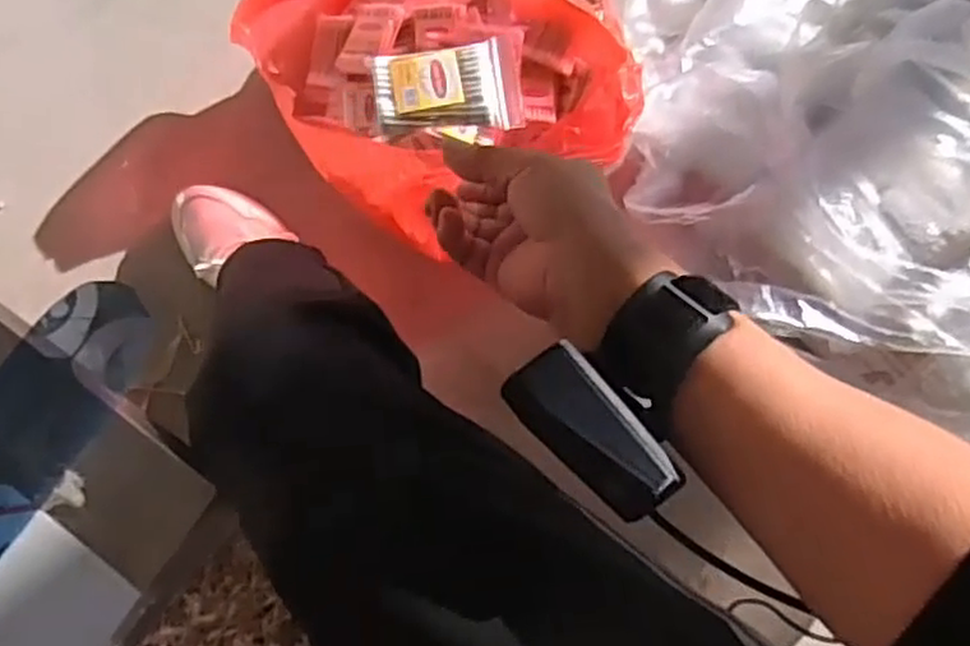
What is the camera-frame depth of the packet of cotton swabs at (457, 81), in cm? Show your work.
Opposite edges: (373, 105), (520, 80)
True span across the view ≈ 9.6 cm
Apparent span = √((520 - 373)² + (105 - 80)²) = 149 px
Focal length ≈ 830 px
Depth = focal length × true span / apparent span = 830 × 9.6 / 149 = 53.5 cm
